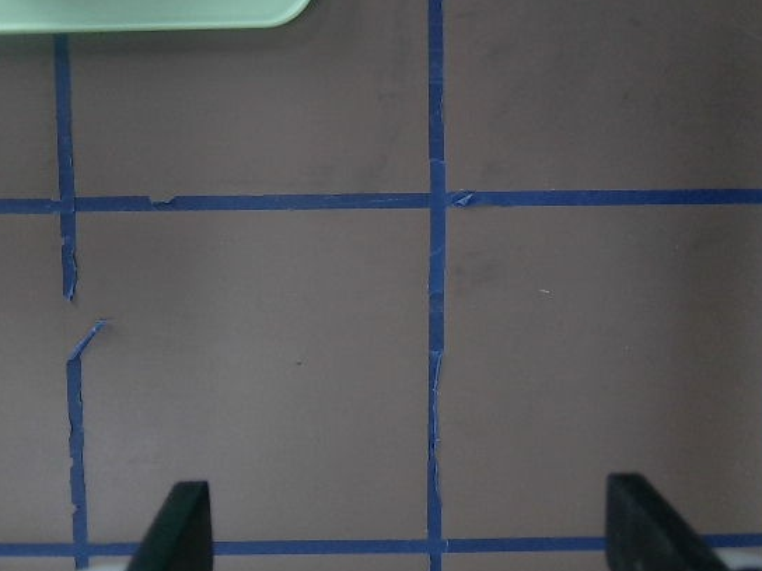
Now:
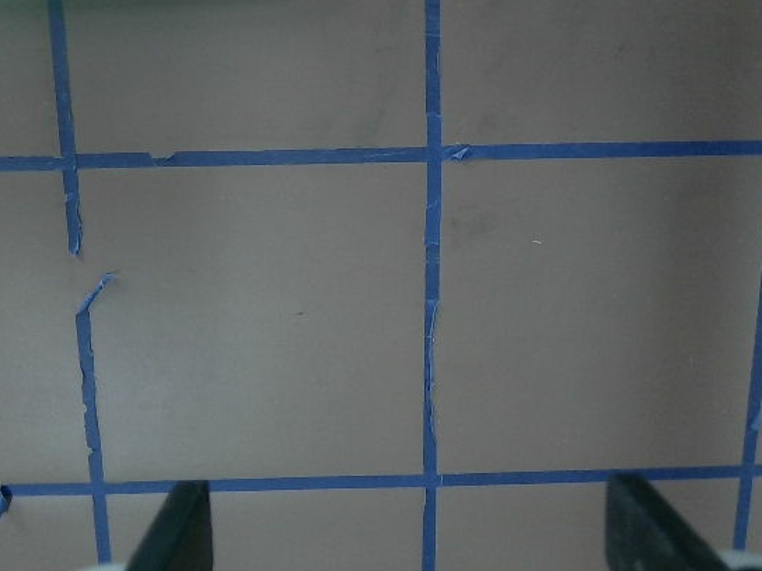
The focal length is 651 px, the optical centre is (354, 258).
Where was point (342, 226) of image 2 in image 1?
[343, 272]
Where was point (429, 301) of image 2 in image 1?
[433, 352]
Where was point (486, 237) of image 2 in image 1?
[492, 285]
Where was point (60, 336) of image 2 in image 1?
[50, 385]
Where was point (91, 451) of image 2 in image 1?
[76, 508]
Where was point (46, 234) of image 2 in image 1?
[41, 278]
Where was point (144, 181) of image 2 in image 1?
[143, 225]
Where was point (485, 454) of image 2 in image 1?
[493, 517]
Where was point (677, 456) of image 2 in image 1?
[698, 523]
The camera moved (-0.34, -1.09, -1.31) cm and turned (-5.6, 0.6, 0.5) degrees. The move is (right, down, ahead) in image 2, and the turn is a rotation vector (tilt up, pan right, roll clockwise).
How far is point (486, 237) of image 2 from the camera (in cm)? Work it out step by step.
Match in image 1: (492, 285)
Lens distortion: small
With the camera's turn undone = (492, 285) rotated by (5.6, -0.6, -0.5) degrees = (485, 220)
Shift in y = 220 - 237 = -17 px
Pixels from centre = 220 - 258 = -38 px
Depth = (focal length * move down - pixels from centre * move ahead) / shift = (651 * (-1.09) - (-38) * (-1.31)) / (-17) = (-709.59 - 49.78) / (-17) = -759.37 / (-17) = 44.7 cm
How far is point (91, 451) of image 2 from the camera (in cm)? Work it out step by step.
Match in image 1: (76, 508)
Lens distortion: small
With the camera's turn undone = (76, 508) rotated by (5.6, -0.6, -0.5) degrees = (79, 441)
Shift in x = 79 - 91 = -12 px
Pixels from centre = 79 - 354 = -275 px
Depth = (focal length * move right - pixels from centre * move ahead) / shift = (651 * (-0.34) - (-275) * (-1.31)) / (-12) = (-221.34 - 360.25) / (-12) = -581.59 / (-12) = 48.5 cm
